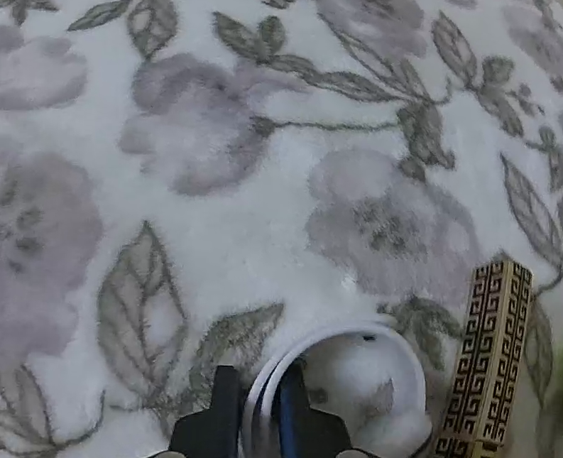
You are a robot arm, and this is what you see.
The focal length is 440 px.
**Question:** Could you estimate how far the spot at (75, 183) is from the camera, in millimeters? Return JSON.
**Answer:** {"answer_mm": 131}

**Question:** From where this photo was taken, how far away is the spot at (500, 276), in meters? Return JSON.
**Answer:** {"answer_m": 0.143}

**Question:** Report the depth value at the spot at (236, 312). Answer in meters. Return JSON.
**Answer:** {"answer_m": 0.131}

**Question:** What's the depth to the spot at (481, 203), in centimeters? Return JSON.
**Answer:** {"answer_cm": 17.2}

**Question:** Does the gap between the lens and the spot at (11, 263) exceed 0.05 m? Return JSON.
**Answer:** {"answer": true}

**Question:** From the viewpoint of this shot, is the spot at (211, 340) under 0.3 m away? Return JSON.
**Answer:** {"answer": true}

